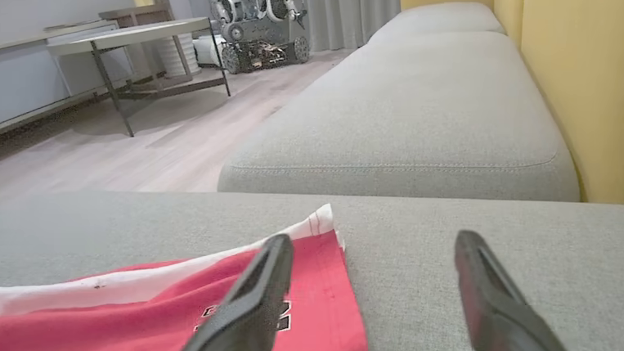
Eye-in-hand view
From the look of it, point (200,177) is 5 ft from the camera.
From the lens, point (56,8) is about 9 ft away.
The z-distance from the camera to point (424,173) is 2 ft.
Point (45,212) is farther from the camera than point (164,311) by 1 ft.
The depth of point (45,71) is 8 ft.
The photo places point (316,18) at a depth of 12 ft.
